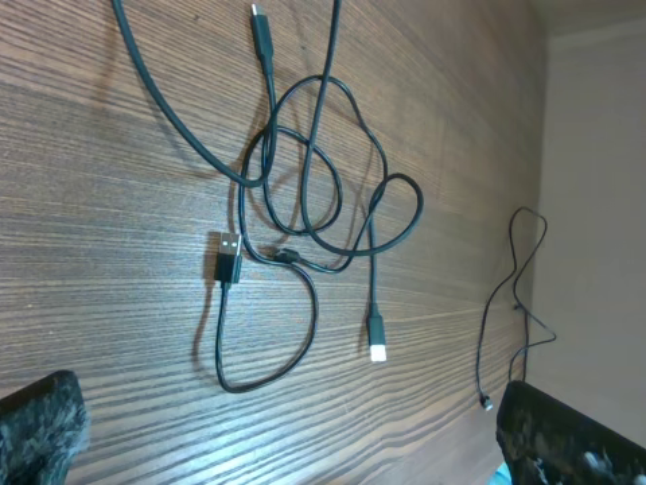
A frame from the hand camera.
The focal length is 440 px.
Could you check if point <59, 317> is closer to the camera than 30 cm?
yes

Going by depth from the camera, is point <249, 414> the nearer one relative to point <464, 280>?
yes

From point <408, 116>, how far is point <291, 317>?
23.9 cm

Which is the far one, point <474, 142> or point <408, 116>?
point <474, 142>

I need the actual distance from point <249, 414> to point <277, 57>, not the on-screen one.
23.3 cm

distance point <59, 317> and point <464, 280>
49.2 cm

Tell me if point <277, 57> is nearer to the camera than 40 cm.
yes

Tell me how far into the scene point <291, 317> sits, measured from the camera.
30.8 cm

